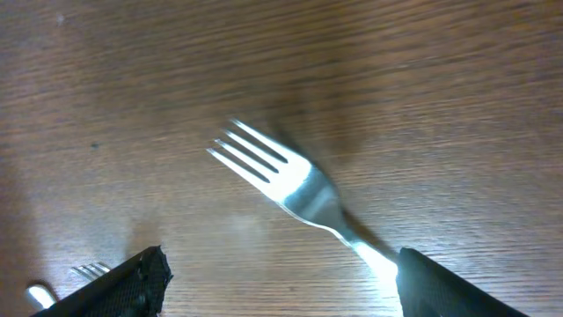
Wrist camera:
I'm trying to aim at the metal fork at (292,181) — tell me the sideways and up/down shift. 0.6 centimetres to the right and 0.2 centimetres up
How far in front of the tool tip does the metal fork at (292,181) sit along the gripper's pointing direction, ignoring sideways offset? 5.1 centimetres
